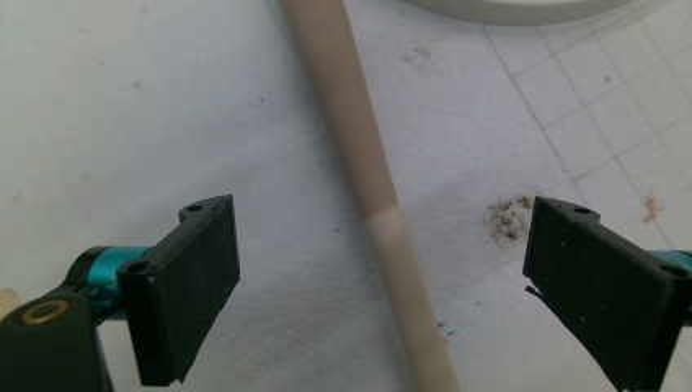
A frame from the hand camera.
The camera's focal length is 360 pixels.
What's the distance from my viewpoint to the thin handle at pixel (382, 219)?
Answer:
about 5.3 inches
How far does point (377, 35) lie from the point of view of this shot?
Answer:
about 5.5 inches
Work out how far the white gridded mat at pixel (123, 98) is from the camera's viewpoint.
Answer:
about 5.4 inches
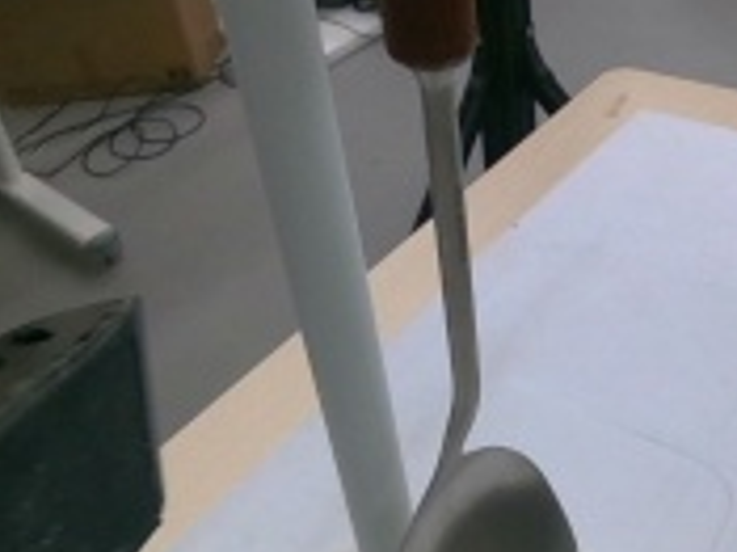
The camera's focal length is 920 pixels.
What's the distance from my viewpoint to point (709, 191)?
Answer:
about 25.4 inches
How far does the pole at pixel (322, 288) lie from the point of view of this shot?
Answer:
about 8.4 inches
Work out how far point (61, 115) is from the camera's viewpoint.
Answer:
about 94.6 inches
